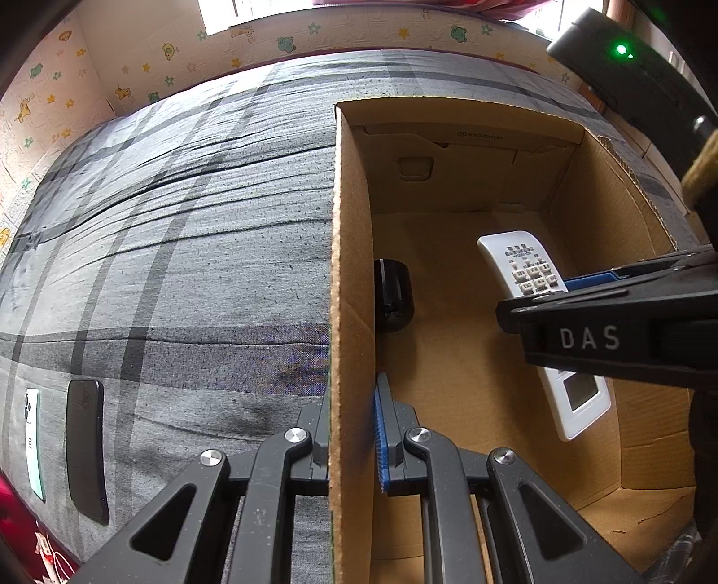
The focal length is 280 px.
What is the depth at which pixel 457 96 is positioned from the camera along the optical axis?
0.380m

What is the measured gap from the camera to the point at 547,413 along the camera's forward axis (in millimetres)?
155

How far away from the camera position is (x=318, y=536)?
0.131m

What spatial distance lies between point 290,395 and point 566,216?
296 millimetres

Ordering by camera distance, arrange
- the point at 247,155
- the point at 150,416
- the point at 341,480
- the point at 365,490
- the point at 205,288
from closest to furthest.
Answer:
the point at 341,480 < the point at 365,490 < the point at 150,416 < the point at 205,288 < the point at 247,155

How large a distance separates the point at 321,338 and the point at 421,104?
184 millimetres

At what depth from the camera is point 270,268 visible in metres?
0.229

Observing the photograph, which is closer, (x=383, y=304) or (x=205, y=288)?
(x=383, y=304)

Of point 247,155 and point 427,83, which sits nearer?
point 247,155

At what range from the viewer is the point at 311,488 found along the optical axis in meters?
0.066

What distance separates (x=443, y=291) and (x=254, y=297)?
15.1 centimetres

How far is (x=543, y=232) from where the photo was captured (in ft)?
0.728

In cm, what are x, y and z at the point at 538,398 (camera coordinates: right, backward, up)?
(13.4, -16.1, -6.4)

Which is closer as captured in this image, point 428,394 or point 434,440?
point 434,440

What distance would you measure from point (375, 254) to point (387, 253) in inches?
0.40

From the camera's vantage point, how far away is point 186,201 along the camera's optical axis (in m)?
0.294

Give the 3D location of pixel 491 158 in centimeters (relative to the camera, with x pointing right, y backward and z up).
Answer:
(11.5, -18.5, 12.7)

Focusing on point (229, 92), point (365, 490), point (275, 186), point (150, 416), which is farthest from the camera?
point (229, 92)

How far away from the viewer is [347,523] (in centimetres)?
6.2

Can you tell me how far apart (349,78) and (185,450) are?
0.663m

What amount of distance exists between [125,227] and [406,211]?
380 mm

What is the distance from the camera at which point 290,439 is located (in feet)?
0.253

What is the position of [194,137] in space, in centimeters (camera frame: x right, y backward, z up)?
(-30.1, -38.5, 32.8)
